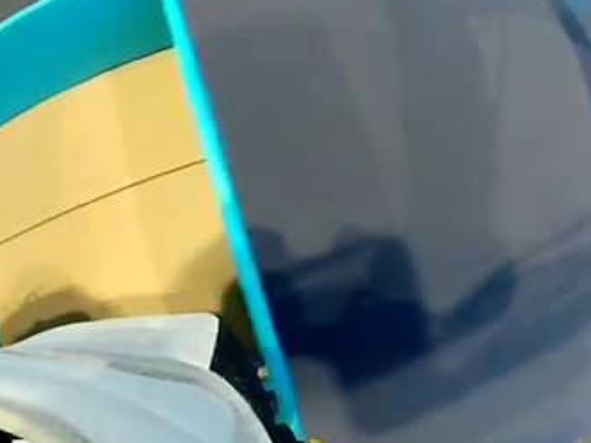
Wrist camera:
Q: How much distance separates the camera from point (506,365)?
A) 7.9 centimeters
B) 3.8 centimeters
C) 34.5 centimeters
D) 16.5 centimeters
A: C) 34.5 centimeters
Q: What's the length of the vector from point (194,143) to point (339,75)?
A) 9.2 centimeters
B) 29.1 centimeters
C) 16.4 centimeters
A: C) 16.4 centimeters
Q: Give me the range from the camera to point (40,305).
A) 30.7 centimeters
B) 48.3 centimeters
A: A) 30.7 centimeters
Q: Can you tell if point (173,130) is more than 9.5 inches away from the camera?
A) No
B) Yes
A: B) Yes
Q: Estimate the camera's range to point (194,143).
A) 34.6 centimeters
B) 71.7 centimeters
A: A) 34.6 centimeters
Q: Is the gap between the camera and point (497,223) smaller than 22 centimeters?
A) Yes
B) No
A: B) No
